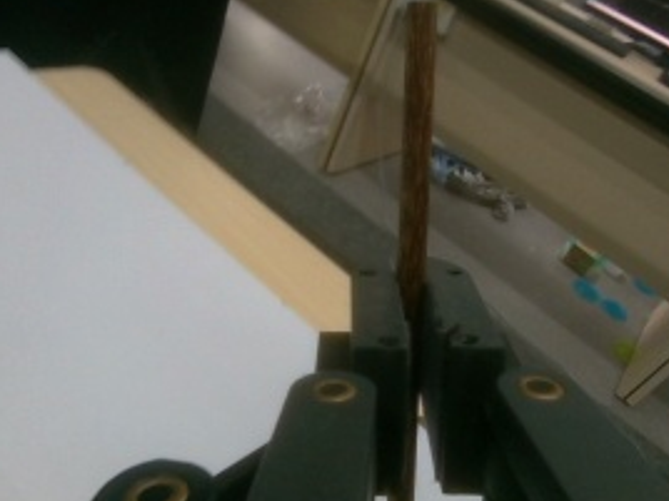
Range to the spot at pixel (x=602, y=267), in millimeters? 1935mm
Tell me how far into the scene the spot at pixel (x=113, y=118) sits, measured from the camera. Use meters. 0.548m
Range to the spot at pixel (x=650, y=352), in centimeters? 144.8cm
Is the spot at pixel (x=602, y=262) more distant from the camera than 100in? no
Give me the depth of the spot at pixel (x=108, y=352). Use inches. 13.0in
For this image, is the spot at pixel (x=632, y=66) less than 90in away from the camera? yes
